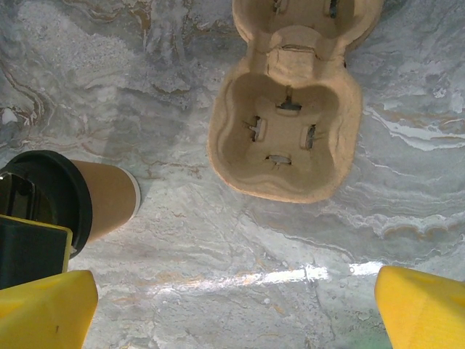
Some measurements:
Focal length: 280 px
If the camera were centred on the takeout coffee and should pan to centre the pulp carrier, which pan direction would be an error, right or left? left
With pixel x growing to the right, is the pulp carrier's x-coordinate larger or smaller than the gripper's in the camera image? larger
If the picture were mirrored top-to-bottom, would the takeout coffee then sit nearer the top edge than the pulp carrier? yes
If only the left half of the picture were blacked out, would the takeout coffee be mostly blacked out too? yes
